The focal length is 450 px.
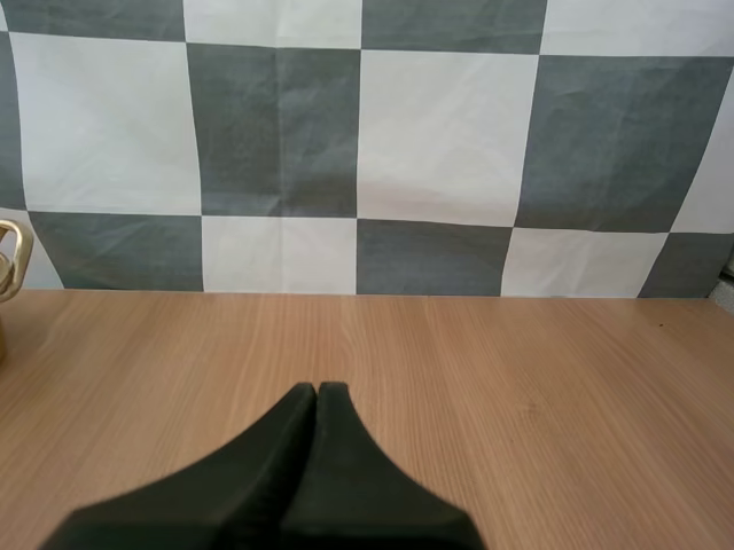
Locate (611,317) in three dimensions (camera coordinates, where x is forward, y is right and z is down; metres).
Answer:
(0.453, 0.248, 0.039)

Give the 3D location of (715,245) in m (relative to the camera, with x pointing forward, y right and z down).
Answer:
(0.453, 0.355, -0.035)

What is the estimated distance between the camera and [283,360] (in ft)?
1.198

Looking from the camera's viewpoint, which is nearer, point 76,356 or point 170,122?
point 76,356

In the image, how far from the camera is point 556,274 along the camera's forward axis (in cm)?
47.2

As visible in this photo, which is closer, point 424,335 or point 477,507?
point 477,507

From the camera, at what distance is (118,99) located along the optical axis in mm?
404

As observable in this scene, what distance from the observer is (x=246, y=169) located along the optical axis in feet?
1.417

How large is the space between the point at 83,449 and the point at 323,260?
26.1 centimetres

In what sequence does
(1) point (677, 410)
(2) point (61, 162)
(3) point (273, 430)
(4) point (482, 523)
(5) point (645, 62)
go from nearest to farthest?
(3) point (273, 430)
(4) point (482, 523)
(1) point (677, 410)
(5) point (645, 62)
(2) point (61, 162)

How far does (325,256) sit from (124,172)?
20.9 cm

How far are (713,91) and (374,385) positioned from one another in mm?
385

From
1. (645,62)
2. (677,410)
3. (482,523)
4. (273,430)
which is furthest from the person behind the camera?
(645,62)

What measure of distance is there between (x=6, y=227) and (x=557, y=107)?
482 millimetres

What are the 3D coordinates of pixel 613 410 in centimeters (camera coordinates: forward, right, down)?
(33.2, 18.3, 9.9)

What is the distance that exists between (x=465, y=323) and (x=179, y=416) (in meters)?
0.260

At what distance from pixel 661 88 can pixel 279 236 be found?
37.5 cm

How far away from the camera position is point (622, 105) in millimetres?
394

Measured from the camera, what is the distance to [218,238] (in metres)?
0.449

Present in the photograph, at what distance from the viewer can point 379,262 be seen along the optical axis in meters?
0.466

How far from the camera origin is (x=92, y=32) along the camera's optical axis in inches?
15.15

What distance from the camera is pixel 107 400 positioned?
314 millimetres

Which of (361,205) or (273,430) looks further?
(361,205)
